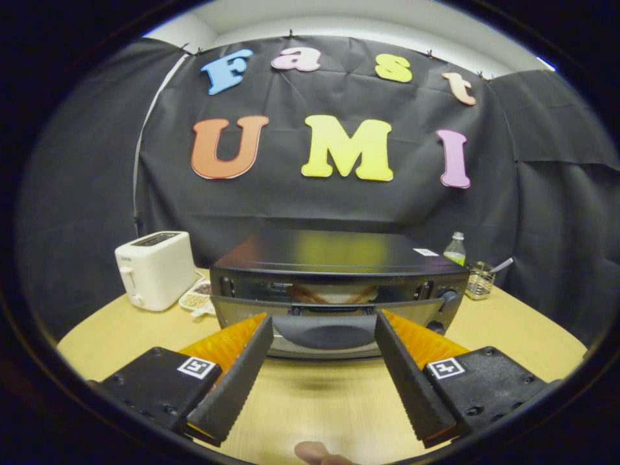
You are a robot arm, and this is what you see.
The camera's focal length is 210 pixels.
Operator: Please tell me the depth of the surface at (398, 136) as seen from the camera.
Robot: 76.3 cm
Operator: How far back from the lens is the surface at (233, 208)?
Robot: 76.8 cm
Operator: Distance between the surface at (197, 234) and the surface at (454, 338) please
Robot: 89.9 cm
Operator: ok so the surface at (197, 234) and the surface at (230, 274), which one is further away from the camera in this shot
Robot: the surface at (197, 234)
